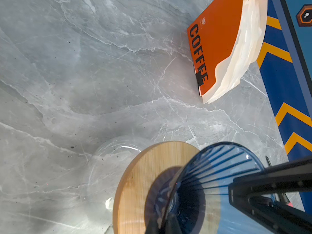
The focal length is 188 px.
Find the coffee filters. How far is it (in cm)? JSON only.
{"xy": [246, 38], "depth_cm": 27.1}
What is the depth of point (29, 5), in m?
0.227
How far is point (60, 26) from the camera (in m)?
0.243
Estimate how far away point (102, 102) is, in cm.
25.6
